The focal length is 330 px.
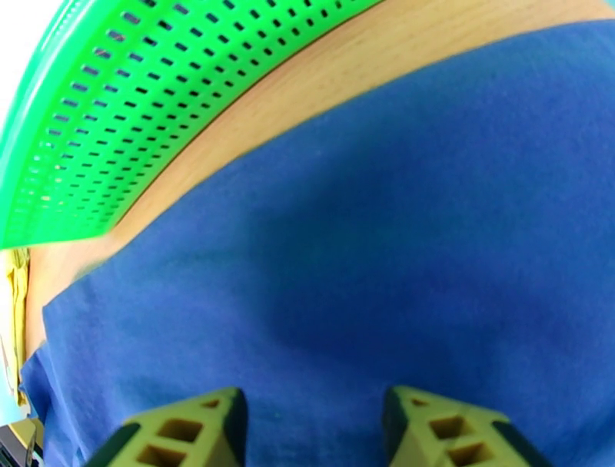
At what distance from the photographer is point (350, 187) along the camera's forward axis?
0.113 m

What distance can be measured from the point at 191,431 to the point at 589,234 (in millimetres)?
134

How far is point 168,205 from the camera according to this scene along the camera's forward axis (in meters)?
0.159

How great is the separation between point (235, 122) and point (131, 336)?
0.433 ft

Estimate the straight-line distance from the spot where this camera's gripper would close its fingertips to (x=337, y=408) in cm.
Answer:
1.9

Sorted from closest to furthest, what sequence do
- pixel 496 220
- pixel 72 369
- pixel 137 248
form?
pixel 496 220
pixel 137 248
pixel 72 369

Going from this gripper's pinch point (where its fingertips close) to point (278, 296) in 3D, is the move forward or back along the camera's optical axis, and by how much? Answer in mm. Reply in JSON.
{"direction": "forward", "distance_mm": 30}

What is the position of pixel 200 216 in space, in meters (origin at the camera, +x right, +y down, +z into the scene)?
(-0.053, -0.011, 0.141)

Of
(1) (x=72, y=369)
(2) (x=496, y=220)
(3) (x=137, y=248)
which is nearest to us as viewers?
(2) (x=496, y=220)

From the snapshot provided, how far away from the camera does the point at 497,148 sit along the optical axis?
0.091 metres

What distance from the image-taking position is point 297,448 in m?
0.109

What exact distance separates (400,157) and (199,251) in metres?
0.094

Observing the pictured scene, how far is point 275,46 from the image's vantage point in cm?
11.4

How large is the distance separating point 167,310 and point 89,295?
9.8cm

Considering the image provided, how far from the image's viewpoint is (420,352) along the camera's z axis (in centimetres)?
9.7

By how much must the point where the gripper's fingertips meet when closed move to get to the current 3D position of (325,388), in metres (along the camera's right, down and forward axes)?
(0.001, 0.004, 0.018)

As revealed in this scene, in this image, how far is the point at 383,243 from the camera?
10.6cm

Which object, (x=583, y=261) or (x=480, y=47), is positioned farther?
(x=480, y=47)

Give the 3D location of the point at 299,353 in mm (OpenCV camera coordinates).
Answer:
(-6, 41, 114)

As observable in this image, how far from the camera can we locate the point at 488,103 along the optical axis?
0.305 ft

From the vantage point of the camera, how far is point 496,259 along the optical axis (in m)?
0.090

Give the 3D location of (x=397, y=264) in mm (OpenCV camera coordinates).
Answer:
(26, 7, 103)

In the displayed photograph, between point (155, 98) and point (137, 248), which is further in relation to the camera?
point (137, 248)

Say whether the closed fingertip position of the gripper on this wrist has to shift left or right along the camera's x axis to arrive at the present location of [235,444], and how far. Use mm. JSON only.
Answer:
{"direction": "left", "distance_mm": 25}

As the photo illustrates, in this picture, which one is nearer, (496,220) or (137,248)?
(496,220)

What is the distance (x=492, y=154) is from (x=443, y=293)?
49 mm
